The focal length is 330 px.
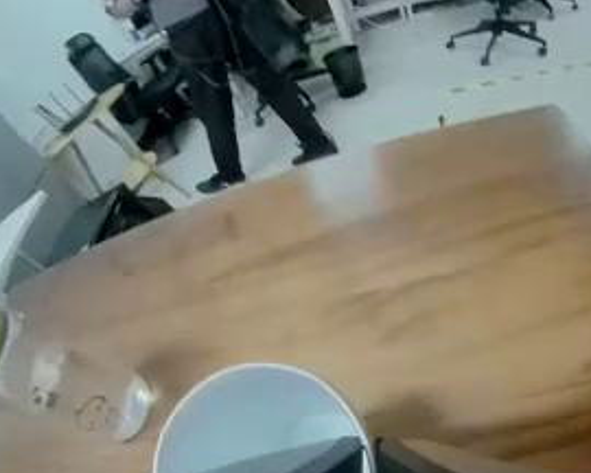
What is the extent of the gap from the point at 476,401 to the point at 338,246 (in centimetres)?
17.1

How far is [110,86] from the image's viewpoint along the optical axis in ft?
7.859

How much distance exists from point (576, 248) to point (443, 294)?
11.2 cm

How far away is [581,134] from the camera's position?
251 mm

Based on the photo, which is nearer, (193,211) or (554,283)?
(554,283)

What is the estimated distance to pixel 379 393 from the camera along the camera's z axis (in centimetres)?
20.0

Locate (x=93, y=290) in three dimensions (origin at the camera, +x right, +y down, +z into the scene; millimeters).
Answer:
(-282, 68, 436)

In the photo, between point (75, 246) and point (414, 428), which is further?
point (75, 246)

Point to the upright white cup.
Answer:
[239, 419]

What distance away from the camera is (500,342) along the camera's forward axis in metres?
0.183

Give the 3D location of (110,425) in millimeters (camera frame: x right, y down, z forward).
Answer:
(-160, 150, 240)

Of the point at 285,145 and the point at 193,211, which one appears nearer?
the point at 193,211

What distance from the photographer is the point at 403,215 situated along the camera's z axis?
0.282 m

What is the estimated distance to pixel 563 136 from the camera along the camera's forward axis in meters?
0.259

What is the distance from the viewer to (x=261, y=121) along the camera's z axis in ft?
7.465

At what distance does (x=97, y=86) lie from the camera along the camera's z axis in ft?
7.621

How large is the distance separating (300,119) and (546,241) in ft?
5.036

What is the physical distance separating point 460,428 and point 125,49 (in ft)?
11.691
